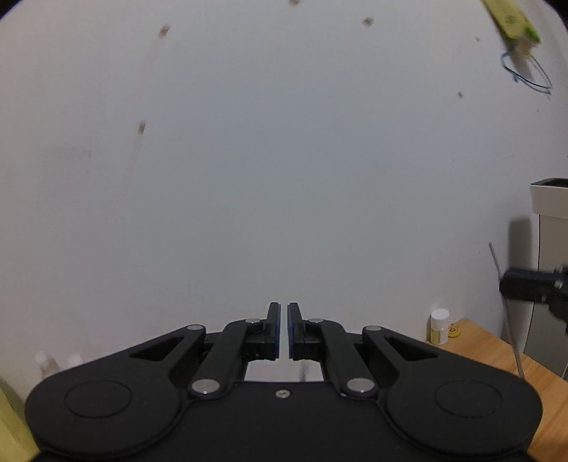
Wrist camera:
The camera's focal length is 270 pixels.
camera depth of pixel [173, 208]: 0.35 m
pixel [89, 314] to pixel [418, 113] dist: 0.66 m
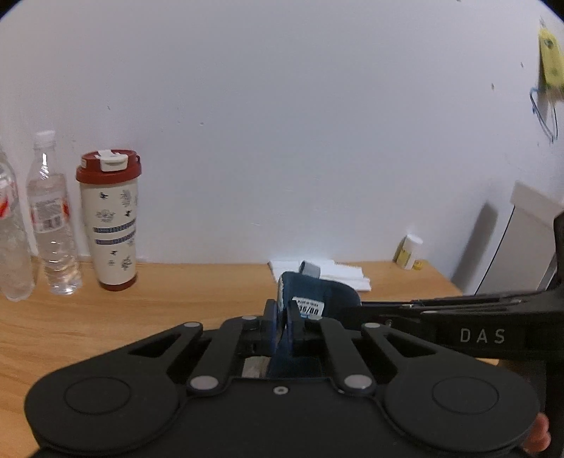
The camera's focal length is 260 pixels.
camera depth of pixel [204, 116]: 0.31 m
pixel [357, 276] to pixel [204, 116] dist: 0.37 m
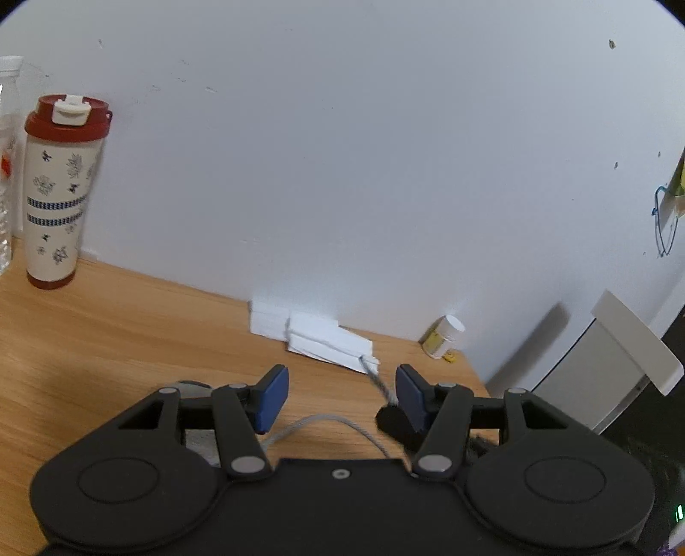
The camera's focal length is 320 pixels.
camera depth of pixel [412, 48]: 0.25 m
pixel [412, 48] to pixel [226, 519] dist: 0.36 m
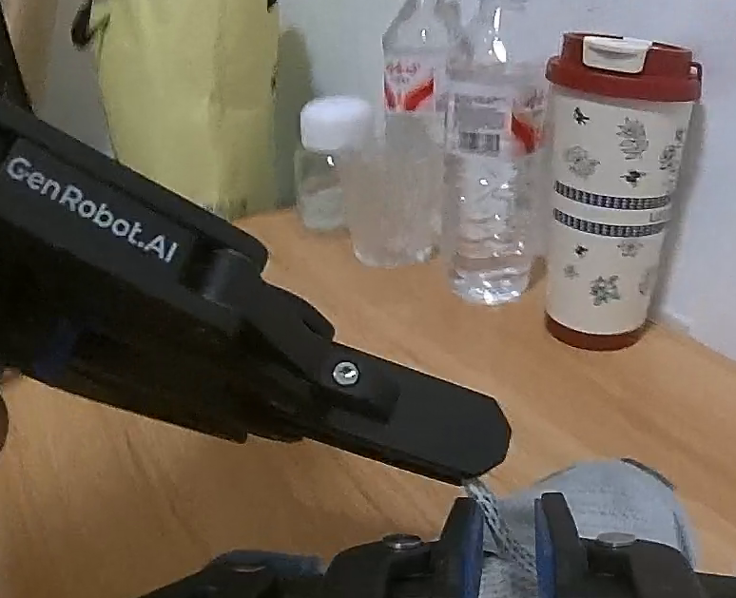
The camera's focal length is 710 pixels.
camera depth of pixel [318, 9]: 0.76 m
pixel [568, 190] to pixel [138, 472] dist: 0.28 m
